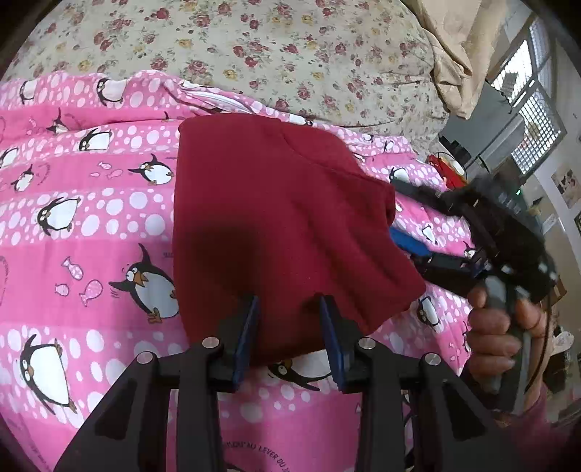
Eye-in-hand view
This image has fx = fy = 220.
(1) Report the depth value at point [289, 289]. (Unit: millimeters) No need to be exact. Say it as you would aloud.
Solution: one hundred twenty-nine millimetres
(2) What's the range from the camera to point [262, 98] in millimeters? No need to be exact. Say it as you would aloud.
Solution: three hundred seven millimetres
(3) how far is point [206, 147] from point [295, 414] in real life
(Unit: millimeters) No need to be exact. Say it as you would aloud.
Solution: two hundred twenty-six millimetres
(4) Identify the one closer to the camera: point [299, 76] or point [256, 185].
Solution: point [256, 185]
